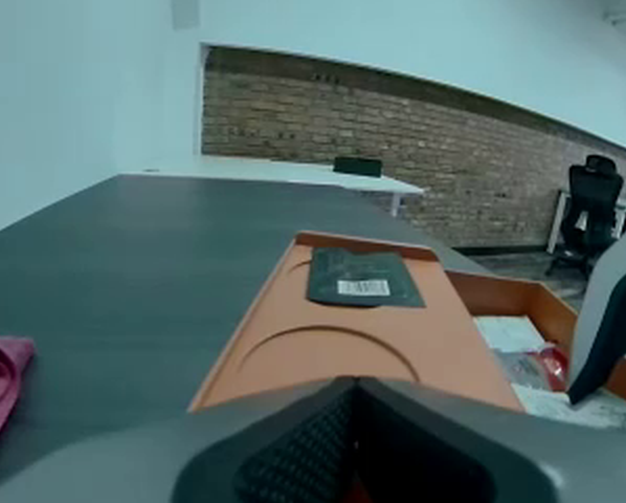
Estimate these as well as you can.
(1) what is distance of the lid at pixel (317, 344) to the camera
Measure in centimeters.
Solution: 15.7 cm
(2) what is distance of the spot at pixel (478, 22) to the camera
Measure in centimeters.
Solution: 163.9 cm
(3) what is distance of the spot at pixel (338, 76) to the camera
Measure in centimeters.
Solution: 173.6 cm
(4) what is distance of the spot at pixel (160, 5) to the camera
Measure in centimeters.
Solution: 104.8 cm
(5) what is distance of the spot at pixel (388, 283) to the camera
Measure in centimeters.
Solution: 21.9 cm
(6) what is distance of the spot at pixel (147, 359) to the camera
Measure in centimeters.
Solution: 22.8 cm
